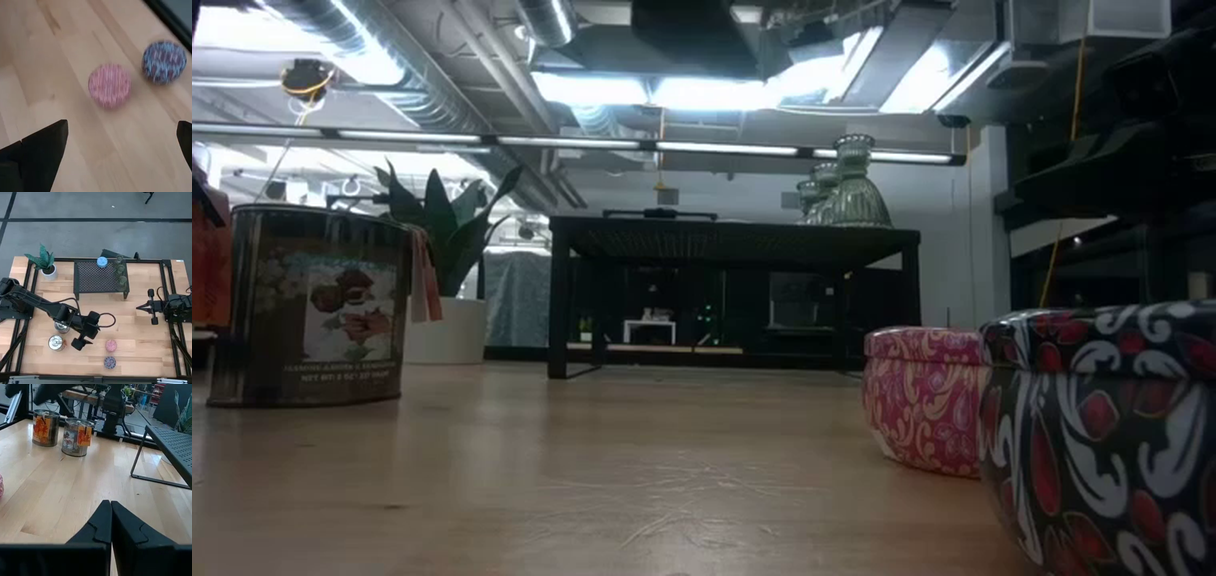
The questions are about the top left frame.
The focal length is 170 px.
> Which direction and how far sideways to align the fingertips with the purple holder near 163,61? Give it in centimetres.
right 7
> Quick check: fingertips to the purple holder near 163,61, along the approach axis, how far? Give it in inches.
6
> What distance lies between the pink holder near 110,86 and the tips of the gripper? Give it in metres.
0.14
